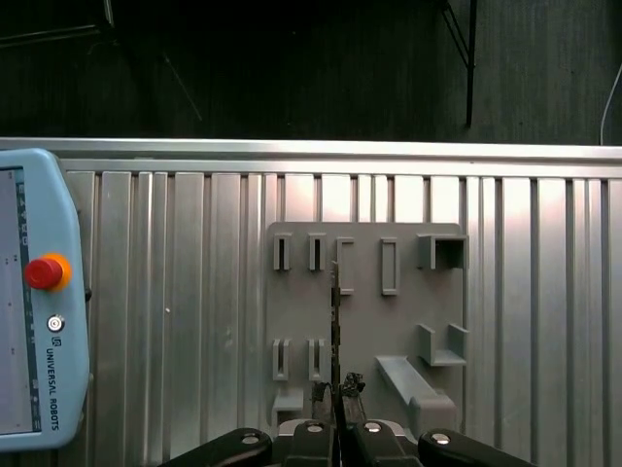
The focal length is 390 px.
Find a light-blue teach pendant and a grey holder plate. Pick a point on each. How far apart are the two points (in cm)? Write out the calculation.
Light-blue teach pendant: pixel (39, 303), depth ≈ 37.0 cm
Grey holder plate: pixel (360, 322), depth ≈ 40.7 cm
Gap in the image plane ≈ 31.7 cm
Depth gap = 40.7 − 37.0 = 3.7 cm
Distance = √(gap in the image plane² + depth gap²) = √(31.7² + 3.7²) = 31.9 cm
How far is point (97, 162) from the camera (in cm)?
41.3
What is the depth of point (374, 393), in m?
0.406
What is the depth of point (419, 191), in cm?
41.9
